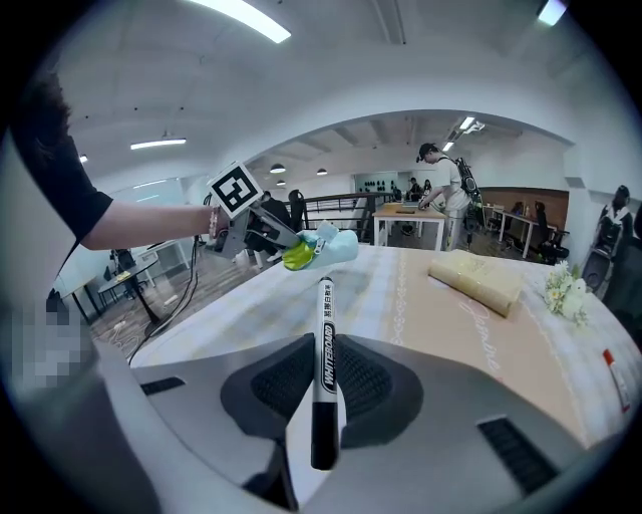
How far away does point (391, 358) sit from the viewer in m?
0.064

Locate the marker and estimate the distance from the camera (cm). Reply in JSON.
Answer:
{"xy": [326, 351], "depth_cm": 10.1}

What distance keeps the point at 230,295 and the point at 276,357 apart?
0.393 metres

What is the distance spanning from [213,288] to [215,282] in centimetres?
22.5

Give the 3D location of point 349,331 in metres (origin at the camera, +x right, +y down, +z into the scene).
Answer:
(0.043, 0.121, 0.242)

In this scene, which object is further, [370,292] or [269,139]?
[269,139]

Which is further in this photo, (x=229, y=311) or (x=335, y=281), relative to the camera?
(x=335, y=281)

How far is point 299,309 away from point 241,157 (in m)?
4.480

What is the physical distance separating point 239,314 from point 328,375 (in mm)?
294

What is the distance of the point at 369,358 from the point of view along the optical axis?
0.067 meters

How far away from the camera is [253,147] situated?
2.878m

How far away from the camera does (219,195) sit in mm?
190

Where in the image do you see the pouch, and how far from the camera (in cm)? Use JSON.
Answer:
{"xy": [315, 247], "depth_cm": 31.8}

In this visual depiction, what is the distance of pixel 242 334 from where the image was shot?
0.822 feet

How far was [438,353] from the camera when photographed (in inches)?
6.69

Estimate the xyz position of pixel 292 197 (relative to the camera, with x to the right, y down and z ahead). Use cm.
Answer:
(-48.4, -96.1, 217.0)

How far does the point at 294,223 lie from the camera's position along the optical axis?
7.607 ft

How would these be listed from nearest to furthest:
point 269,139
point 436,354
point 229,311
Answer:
point 436,354
point 229,311
point 269,139

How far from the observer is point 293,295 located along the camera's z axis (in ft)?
1.181
